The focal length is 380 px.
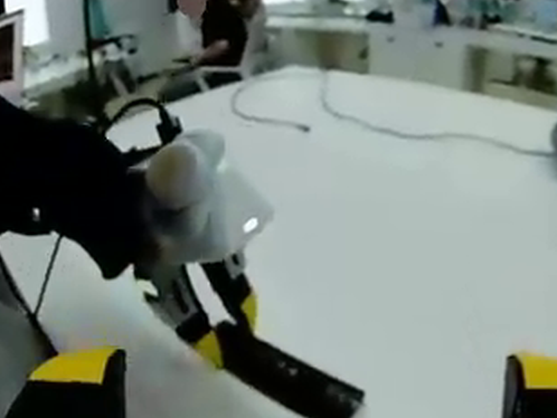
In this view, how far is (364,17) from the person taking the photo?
3482mm

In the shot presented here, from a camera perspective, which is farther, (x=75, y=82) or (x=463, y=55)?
(x=463, y=55)

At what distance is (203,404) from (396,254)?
27.1cm

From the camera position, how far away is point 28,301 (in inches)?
14.99

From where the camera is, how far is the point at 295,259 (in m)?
0.44

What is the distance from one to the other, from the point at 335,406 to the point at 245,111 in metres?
0.78

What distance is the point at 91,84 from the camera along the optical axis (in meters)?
1.97

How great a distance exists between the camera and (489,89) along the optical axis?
341.9 cm

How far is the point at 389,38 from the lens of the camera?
2617 millimetres

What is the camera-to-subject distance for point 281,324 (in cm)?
35.6

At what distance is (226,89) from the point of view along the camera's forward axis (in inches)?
44.94

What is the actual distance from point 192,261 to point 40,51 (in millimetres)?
4328

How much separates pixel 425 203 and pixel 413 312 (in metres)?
0.21

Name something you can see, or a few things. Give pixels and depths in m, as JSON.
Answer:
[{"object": "remote", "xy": [288, 377], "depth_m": 0.286}, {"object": "table", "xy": [490, 266], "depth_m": 0.392}]

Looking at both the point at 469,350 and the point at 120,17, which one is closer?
the point at 469,350

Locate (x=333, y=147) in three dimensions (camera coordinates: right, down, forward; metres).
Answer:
(0.103, -0.114, 0.704)

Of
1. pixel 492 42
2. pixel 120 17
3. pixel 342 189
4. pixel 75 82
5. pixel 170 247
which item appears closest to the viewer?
pixel 170 247

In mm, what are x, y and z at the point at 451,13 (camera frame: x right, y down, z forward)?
(2399, -2719, 4469)
